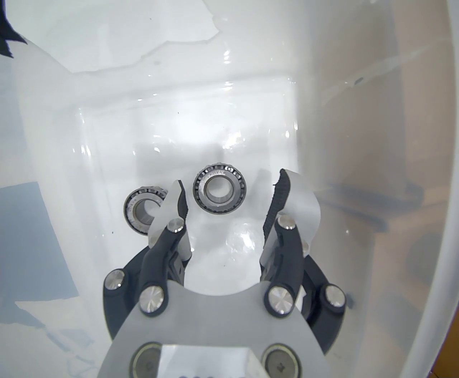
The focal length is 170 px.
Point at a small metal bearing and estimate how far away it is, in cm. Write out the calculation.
Pixel: (219, 188)
Endpoints: (194, 183), (245, 194)
Size in the image = sqrt((245 - 194)**2 + (194 - 183)**2) = 52 px
Actual size ~ 3.7 cm
Distance = focal length * actual size / size in the image = 170 * 3.7 / 52 = 12.1 cm
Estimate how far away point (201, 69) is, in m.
0.122
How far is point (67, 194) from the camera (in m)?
0.137
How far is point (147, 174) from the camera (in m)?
0.135
